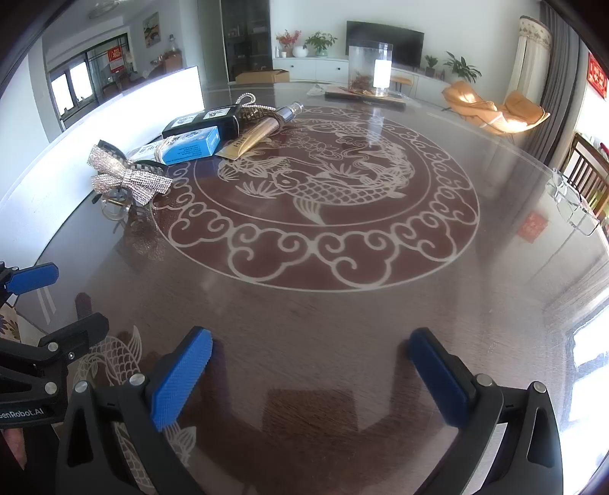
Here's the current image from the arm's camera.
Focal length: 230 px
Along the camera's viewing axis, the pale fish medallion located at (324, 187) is 19.0 centimeters out.
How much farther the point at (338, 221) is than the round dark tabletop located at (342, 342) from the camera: 5.0 centimeters.
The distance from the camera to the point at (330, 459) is 7.9 centimeters.
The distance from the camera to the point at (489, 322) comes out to 11.5 centimeters.
